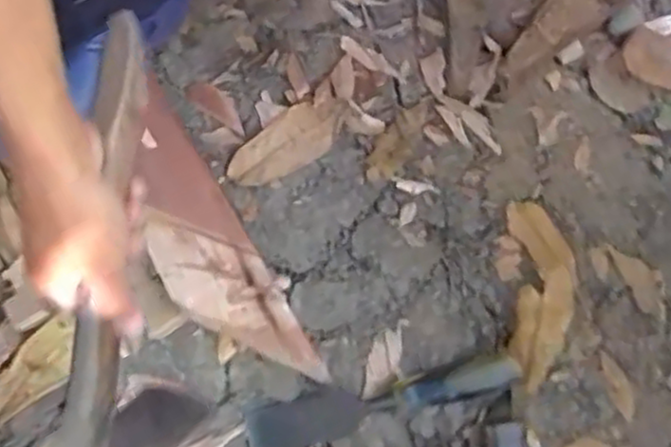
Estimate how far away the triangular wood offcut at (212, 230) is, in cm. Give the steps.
Endpoints: (149, 81), (326, 380)
True size ≈ 32.0 cm
Size in the image = √((326 − 149)² + (380 − 81)²) = 347 px
Focal length ≈ 740 px
Distance from the camera = focal length × true size ÷ size in the image = 740 × 32.0 ÷ 347 = 68.2 cm
